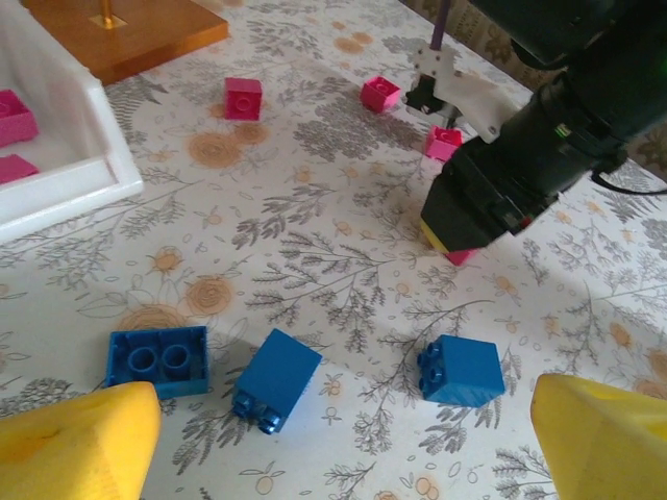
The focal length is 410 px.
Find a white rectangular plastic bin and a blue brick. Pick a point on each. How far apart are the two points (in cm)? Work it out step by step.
White rectangular plastic bin: at (79, 151), depth ≈ 29.0 cm
Blue brick: at (462, 372), depth ≈ 23.7 cm
Difference across the image ≈ 29.6 cm
Depth difference = 29.0 - 23.7 = 5.3 cm
Straight-line distance = √(difference across the image² + depth difference²) = √(29.6² + 5.3²) = 30.1 cm
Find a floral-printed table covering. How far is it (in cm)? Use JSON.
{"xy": [274, 223], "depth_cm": 31.2}
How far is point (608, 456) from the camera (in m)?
0.07
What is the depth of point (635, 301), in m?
0.36
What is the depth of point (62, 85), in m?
0.26
